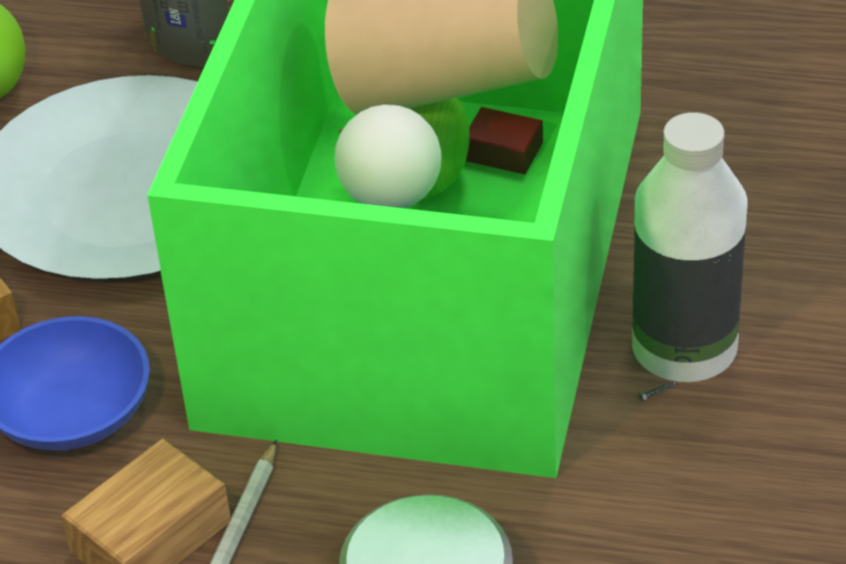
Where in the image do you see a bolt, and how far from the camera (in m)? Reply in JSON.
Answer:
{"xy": [655, 390], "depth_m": 1.220}

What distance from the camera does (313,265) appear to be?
1112mm

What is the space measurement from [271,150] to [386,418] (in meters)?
0.189

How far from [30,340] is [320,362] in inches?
7.29

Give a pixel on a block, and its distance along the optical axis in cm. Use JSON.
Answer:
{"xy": [504, 140], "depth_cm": 134.5}

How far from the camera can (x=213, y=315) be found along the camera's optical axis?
1.153 meters

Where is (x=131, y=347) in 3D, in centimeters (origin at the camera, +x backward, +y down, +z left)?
(-123.8, 3.6, 15.9)

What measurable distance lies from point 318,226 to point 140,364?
186 millimetres

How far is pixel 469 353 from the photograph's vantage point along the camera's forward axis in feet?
3.714

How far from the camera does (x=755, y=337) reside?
49.19 inches

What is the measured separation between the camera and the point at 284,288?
1.128 m

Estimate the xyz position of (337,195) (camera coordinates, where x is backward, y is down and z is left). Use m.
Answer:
(-1.347, -0.052, 0.050)

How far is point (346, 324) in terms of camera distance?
3.729ft

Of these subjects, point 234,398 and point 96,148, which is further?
point 96,148

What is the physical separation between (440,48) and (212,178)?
145 millimetres

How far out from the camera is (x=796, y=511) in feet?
3.805

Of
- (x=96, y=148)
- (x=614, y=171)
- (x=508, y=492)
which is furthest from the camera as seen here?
(x=96, y=148)

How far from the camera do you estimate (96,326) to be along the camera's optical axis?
124.8 centimetres
